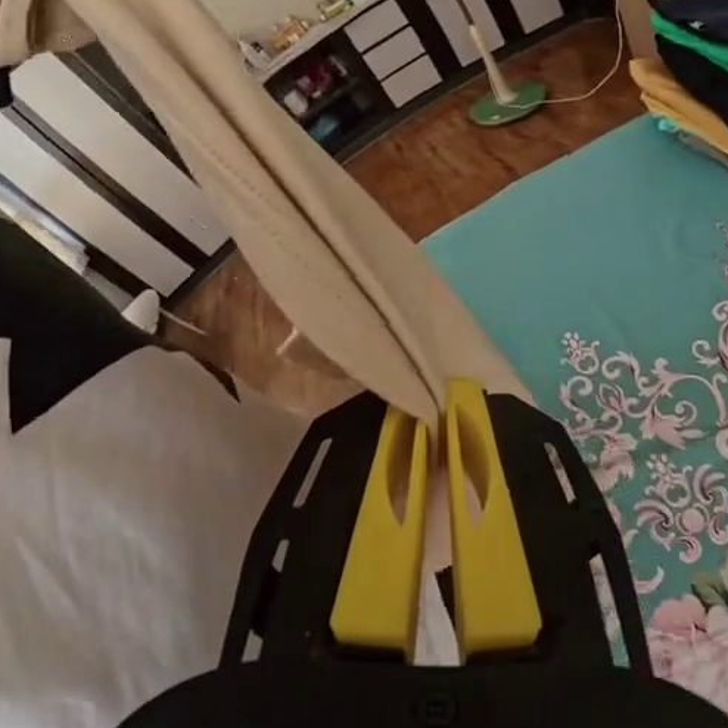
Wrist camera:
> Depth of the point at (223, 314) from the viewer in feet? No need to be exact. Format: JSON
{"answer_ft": 9}
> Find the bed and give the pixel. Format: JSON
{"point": [662, 254]}
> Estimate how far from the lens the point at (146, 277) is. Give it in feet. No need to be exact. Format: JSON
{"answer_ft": 10}
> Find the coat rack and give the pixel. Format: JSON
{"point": null}
